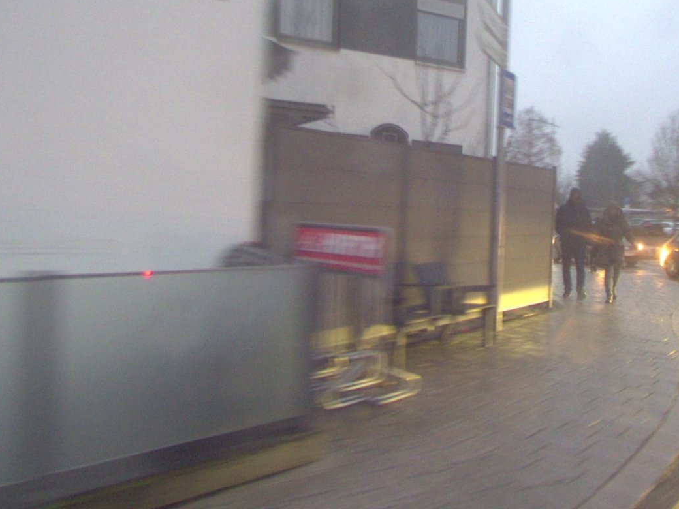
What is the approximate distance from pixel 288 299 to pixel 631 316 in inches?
207

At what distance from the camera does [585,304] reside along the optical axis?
30.9 feet

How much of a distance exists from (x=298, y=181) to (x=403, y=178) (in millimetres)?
1434

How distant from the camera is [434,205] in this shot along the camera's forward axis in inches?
272

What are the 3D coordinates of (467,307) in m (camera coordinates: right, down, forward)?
(1.46, 0.58, 7.34)

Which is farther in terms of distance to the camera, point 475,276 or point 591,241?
point 591,241

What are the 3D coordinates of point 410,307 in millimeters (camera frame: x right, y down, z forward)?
(683, 477, 6178)

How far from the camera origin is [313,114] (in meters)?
11.2

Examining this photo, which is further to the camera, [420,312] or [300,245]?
[420,312]

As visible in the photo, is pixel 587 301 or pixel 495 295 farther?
pixel 587 301

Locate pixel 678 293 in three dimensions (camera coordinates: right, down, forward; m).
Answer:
(6.18, 0.70, 11.43)

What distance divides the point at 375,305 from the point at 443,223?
5.96 ft

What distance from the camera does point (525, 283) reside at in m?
8.56

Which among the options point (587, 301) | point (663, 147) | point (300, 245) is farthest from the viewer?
point (663, 147)

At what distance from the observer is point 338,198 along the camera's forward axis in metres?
5.78

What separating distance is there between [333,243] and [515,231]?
4084 mm

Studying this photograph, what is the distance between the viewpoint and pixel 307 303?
18.2 ft

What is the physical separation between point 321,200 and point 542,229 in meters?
4.40

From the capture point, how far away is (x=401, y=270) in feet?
21.6

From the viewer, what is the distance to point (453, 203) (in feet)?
23.7

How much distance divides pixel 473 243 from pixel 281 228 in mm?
2997

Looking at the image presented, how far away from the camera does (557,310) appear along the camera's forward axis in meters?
8.68

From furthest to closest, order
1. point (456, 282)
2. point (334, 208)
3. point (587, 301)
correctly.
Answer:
point (587, 301), point (456, 282), point (334, 208)
